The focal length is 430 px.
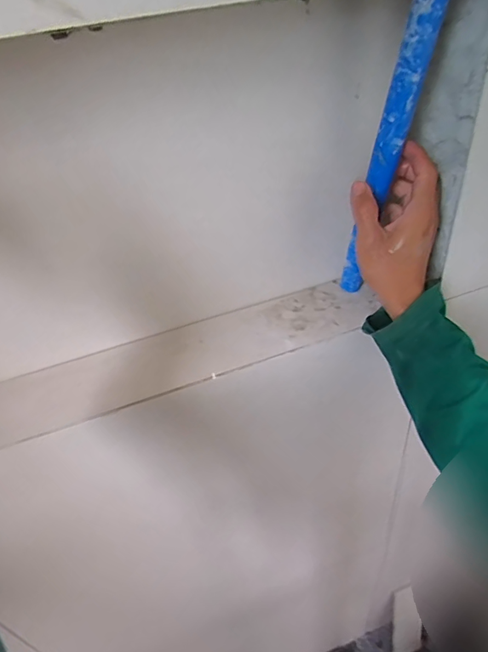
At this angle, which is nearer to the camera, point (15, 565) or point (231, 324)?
point (231, 324)

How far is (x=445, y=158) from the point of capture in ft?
1.362

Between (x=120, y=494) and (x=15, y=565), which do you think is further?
(x=15, y=565)

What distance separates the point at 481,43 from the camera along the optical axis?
1.076 ft

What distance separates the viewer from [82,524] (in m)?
0.513

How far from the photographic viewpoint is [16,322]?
1.328 ft

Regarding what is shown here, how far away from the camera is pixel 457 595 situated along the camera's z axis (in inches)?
46.63

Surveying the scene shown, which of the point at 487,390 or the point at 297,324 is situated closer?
the point at 487,390

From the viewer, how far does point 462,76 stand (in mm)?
358

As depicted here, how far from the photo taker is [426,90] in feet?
1.294

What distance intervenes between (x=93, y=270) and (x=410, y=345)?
1.053ft

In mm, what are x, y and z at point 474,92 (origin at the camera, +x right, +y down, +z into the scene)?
(197, -199, 355)

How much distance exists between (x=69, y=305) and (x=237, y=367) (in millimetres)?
178

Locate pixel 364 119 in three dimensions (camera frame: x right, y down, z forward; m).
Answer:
(0.117, -0.201, 0.406)

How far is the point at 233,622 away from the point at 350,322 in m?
0.690

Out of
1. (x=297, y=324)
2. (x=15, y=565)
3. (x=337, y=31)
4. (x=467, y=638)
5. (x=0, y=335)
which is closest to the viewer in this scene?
(x=337, y=31)

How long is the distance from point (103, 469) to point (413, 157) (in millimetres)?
435

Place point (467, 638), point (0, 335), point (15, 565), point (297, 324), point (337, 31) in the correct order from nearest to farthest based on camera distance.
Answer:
point (337, 31)
point (0, 335)
point (297, 324)
point (15, 565)
point (467, 638)

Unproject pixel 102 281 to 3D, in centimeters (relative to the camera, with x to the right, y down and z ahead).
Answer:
(-14.2, -4.6, 42.7)

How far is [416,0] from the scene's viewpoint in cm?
30.3

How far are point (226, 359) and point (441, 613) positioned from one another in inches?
47.50

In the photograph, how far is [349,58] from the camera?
0.367 m
